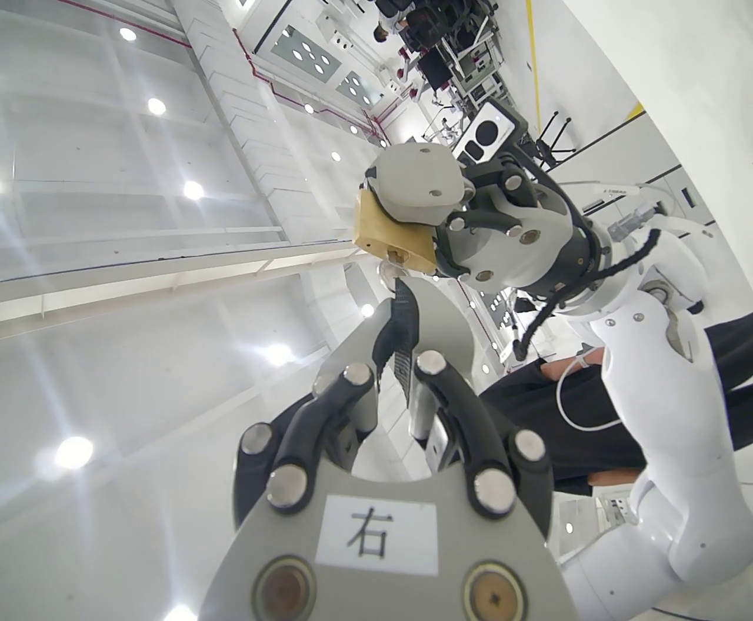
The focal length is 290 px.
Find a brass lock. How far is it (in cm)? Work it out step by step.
Pixel: (390, 236)
Opposite edges: (354, 212), (435, 263)
Size in pixels = sqrt((435 - 354)^2 + (263 - 212)^2) = 96 px
Actual size: about 5.8 cm
Distance from the camera = focal length * actual size / size in pixels = 290 * 5.8 / 96 = 17.5 cm
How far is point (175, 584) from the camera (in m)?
1.832
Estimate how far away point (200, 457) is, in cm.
239.1
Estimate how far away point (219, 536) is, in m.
2.195
